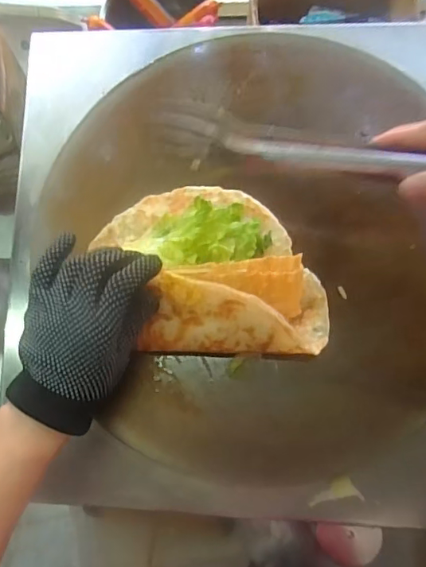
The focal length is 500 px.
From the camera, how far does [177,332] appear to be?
0.38 metres

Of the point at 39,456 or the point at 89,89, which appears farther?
the point at 89,89

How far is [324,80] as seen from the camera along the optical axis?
0.47 meters

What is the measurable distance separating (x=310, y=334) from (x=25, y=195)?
298 millimetres

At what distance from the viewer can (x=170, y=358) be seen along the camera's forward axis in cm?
41.5

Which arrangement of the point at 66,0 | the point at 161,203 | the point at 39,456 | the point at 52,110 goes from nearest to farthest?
the point at 39,456 < the point at 161,203 < the point at 52,110 < the point at 66,0

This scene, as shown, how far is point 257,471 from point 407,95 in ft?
1.13

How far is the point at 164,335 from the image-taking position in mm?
384

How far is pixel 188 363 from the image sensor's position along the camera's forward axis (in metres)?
0.41

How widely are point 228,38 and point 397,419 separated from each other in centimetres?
35.4

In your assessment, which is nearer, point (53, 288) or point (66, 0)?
point (53, 288)

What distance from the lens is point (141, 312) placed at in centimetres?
35.4

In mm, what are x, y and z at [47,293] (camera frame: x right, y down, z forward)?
(-115, 8, 337)

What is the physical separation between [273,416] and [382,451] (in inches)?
3.57

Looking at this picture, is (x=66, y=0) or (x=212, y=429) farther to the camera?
(x=66, y=0)

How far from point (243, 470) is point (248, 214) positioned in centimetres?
21.2

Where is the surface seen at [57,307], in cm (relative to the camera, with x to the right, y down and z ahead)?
(-10.4, 1.7, 32.6)

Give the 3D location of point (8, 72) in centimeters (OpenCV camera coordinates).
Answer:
(-21.4, -21.5, 53.4)

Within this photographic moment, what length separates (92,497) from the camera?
0.41m

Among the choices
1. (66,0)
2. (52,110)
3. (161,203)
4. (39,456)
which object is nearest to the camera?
(39,456)

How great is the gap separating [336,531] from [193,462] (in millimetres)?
175

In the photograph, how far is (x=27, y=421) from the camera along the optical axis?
1.067 feet

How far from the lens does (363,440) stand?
1.281 ft
